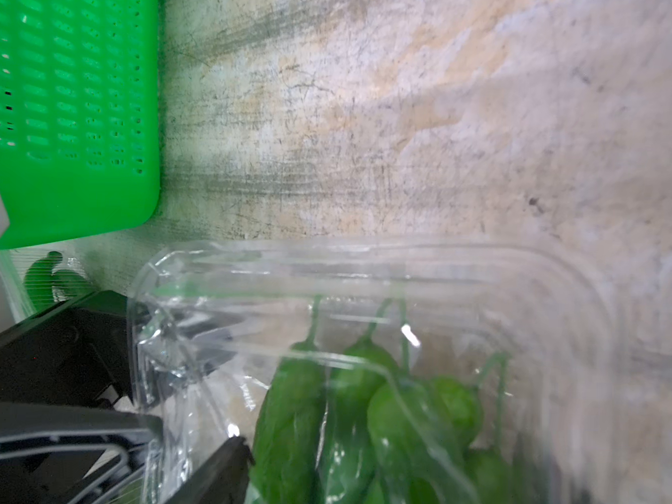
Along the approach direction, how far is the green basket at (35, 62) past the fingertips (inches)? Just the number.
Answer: 4.6
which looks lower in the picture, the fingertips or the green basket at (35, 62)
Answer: the fingertips
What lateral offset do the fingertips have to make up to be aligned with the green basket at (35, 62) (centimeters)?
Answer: 16.5 to the left
